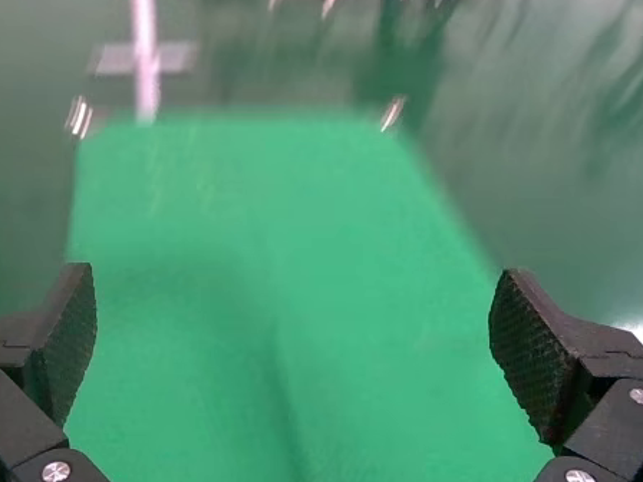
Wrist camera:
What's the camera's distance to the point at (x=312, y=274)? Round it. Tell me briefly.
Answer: Estimated at 72 cm.
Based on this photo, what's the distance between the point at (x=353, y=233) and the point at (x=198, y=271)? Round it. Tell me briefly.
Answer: Best guess: 20 cm.
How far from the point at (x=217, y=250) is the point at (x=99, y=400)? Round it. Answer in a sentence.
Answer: I'd say 23 cm.
